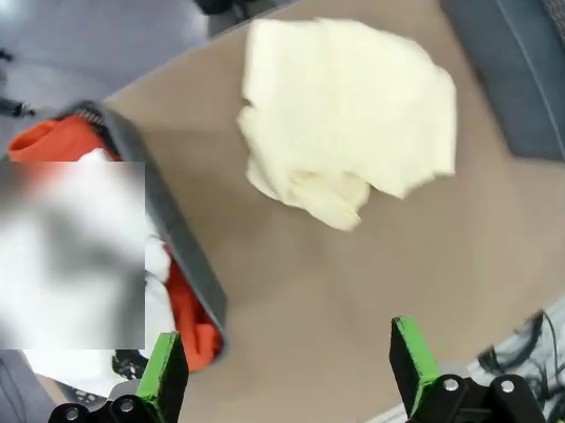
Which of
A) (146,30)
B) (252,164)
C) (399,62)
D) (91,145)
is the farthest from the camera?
(146,30)

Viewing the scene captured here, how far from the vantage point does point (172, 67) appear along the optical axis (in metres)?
0.446

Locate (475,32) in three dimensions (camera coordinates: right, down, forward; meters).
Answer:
(0.253, -0.235, 0.414)

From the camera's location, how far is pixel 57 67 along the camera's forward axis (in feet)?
4.046

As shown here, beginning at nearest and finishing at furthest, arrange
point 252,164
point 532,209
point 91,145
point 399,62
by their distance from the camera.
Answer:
1. point 91,145
2. point 399,62
3. point 252,164
4. point 532,209

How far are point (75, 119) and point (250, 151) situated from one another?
213 millimetres

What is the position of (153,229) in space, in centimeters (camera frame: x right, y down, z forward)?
(-12.2, 1.7, 34.6)

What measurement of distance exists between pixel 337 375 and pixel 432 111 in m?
0.380

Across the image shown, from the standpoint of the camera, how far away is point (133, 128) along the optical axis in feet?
1.418

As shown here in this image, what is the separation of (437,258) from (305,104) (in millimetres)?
282

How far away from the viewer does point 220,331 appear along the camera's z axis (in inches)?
14.19

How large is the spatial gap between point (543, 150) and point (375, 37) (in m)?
0.259

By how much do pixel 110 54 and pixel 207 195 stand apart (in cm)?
111.0

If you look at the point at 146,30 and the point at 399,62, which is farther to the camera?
the point at 146,30

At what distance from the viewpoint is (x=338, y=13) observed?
17.63 inches

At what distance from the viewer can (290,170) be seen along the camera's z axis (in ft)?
1.393

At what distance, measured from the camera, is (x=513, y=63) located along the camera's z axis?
0.375m

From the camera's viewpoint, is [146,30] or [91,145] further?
[146,30]

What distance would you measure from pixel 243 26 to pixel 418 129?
252 mm

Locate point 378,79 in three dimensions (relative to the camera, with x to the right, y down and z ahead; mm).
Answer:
(106, -145, 393)

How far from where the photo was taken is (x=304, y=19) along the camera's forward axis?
447mm

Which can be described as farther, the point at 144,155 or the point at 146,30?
the point at 146,30

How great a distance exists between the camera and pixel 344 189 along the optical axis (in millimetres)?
455
